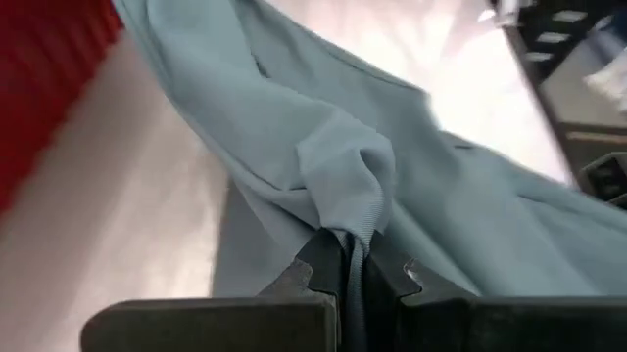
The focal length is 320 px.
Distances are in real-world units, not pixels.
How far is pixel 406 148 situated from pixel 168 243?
0.22 meters

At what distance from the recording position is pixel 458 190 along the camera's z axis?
27.0 centimetres

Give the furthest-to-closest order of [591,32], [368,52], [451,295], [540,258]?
[591,32], [368,52], [540,258], [451,295]

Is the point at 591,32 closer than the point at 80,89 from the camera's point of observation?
No

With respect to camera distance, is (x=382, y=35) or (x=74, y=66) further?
(x=382, y=35)

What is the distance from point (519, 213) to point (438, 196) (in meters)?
0.07

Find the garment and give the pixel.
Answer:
[355,211]

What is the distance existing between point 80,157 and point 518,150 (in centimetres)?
45.3

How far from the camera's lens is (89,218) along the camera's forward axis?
0.26 m

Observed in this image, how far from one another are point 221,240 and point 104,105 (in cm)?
20.2

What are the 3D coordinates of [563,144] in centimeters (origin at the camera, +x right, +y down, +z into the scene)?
(29.0, -4.1, 36.8)

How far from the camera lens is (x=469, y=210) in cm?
26.0

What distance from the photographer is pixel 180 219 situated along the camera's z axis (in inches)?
10.60

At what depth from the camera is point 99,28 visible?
1.109ft

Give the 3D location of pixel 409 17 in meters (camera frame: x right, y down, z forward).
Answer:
(0.144, -0.253, 0.491)

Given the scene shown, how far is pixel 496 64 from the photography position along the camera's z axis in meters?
0.45

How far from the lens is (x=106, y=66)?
0.36 m

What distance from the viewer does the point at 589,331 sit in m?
0.04
